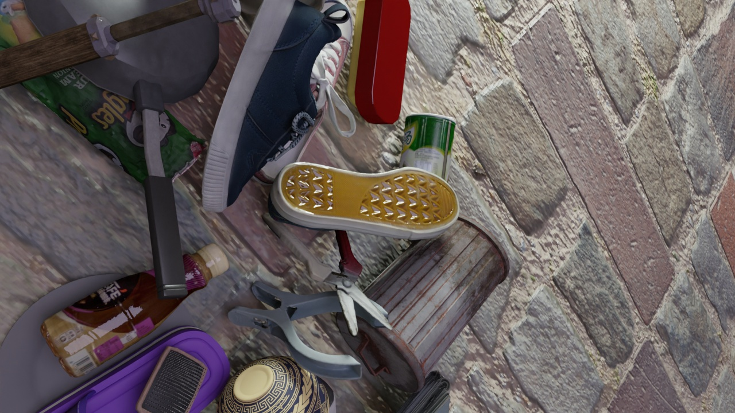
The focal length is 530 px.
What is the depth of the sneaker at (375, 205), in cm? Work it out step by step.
Edge pixels: (269, 196), (459, 207)
True size parallel to the image plane ≈ 21.8 cm
Apparent size = √((459 − 269)² + (207 − 196)²) = 190 px
Depth = focal length × true size / apparent size = 530 × 21.8 / 190 = 60.8 cm
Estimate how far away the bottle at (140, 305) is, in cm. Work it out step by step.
Edge pixels: (53, 354), (225, 255)
True size parallel to the image plane ≈ 18.6 cm
Apparent size = √((225 − 53)² + (354 − 255)²) = 198 px
Depth = focal length × true size / apparent size = 530 × 18.6 / 198 = 49.8 cm
